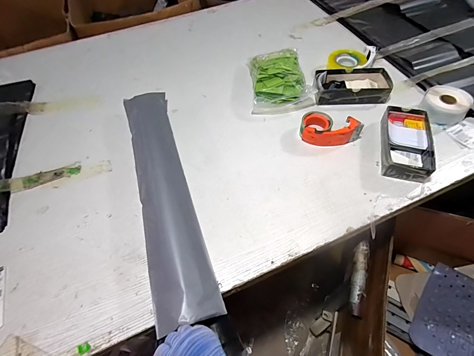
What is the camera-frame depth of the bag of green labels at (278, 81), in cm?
87.3
